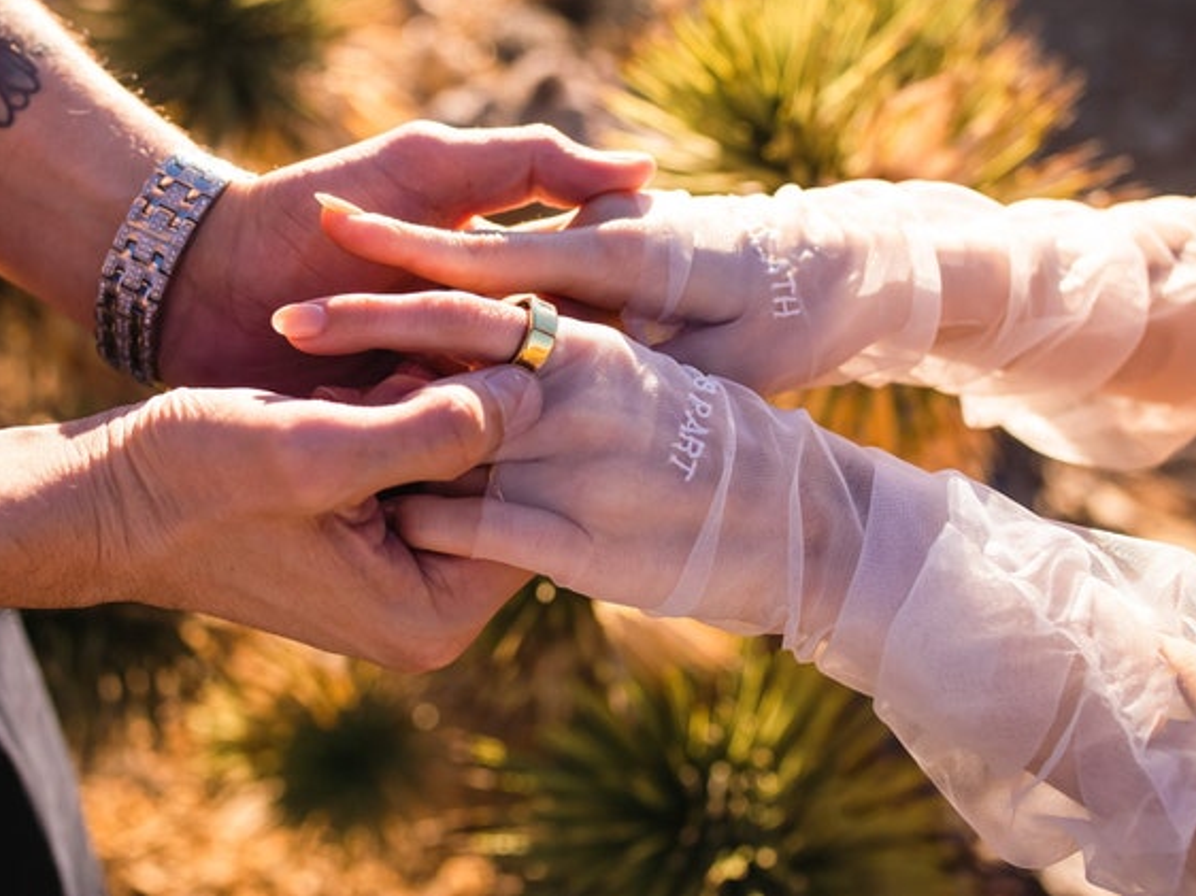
Depth order question: does the spot at (x=733, y=94) come after the spot at (x=18, y=205) going away from the camera?
=> yes
How far into the scene is the silver beaded bracelet at (x=150, y=260), counting from the camera? In centimeters, please.
=> 57 centimetres
Report the depth value at the spot at (x=252, y=207). In centimeters, please.
=> 58 centimetres
Guess how far the spot at (x=32, y=79) is from the lens. In centimeters, please.
=> 57 centimetres
